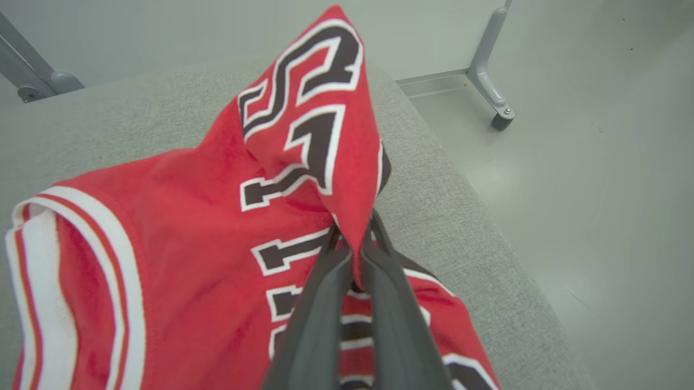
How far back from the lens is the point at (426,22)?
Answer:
61.3 centimetres
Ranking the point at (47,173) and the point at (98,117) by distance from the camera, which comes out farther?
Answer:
the point at (98,117)
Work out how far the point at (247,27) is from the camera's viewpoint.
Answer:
50.6 centimetres
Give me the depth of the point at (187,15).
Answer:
45.5 centimetres
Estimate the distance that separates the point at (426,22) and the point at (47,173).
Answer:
70.9 centimetres
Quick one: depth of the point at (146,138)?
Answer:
21.5 centimetres
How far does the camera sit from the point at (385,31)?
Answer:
60.4 centimetres
